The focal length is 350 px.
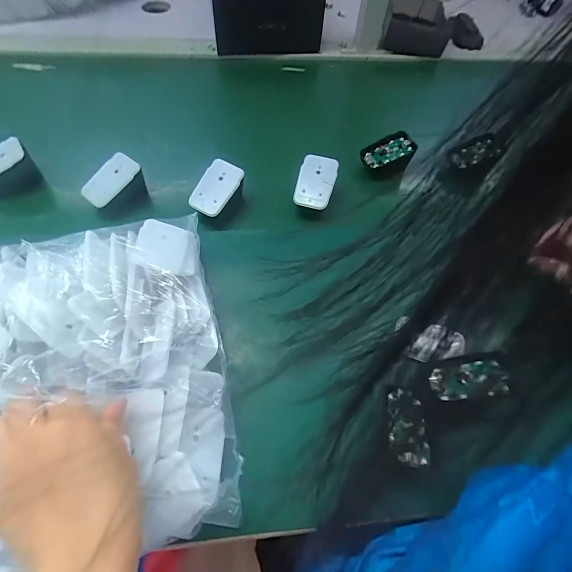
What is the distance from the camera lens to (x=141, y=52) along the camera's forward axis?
2.019 feet

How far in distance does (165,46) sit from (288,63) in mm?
213

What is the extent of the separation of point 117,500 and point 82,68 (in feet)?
2.159

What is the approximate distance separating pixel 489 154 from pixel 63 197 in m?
0.801

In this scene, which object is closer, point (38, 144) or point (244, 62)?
point (244, 62)

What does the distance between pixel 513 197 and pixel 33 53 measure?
0.772 metres

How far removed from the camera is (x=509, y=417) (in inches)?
15.04

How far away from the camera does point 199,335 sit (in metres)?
0.297

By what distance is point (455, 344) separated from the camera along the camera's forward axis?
361 millimetres

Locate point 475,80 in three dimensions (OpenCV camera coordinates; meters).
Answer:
(0.370, -0.402, 0.688)

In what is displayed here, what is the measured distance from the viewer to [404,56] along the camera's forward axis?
0.655 meters

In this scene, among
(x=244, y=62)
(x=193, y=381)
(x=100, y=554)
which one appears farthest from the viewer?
(x=244, y=62)

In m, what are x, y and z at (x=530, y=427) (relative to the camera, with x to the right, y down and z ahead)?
(0.261, 0.152, 0.375)

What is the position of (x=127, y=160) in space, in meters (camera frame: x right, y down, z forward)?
(-0.186, -0.148, 0.411)

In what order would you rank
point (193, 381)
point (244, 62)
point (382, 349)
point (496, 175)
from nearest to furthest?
1. point (193, 381)
2. point (382, 349)
3. point (496, 175)
4. point (244, 62)

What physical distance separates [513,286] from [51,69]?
0.767 m

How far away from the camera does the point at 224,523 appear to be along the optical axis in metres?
0.265

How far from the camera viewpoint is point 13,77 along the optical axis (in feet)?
1.888

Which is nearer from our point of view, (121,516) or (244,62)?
(121,516)

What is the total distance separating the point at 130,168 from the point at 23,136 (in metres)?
0.426

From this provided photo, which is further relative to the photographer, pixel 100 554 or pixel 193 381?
pixel 193 381

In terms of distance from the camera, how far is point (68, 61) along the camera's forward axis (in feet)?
1.869

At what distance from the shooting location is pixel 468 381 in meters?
0.318
